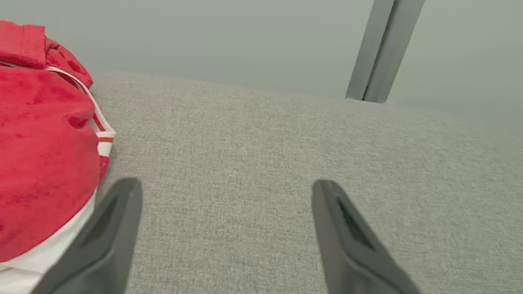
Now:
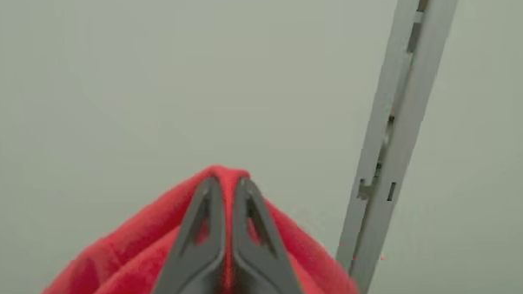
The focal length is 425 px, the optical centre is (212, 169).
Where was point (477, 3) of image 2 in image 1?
out of view
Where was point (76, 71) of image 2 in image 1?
out of view
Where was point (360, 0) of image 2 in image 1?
out of view
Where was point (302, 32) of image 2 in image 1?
out of view
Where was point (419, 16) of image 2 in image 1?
out of view
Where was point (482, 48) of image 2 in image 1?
out of view
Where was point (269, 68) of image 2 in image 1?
out of view
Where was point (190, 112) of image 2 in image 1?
out of view
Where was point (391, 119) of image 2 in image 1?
out of view
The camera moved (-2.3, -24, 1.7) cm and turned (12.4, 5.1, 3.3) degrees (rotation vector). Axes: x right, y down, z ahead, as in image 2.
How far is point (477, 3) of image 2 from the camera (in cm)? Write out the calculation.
In image 1: out of view, so can't triangulate
Estimated depth ≈ 58.1 cm
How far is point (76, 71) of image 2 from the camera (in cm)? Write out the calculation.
In image 1: out of view, so can't triangulate
Estimated depth ≈ 59.8 cm
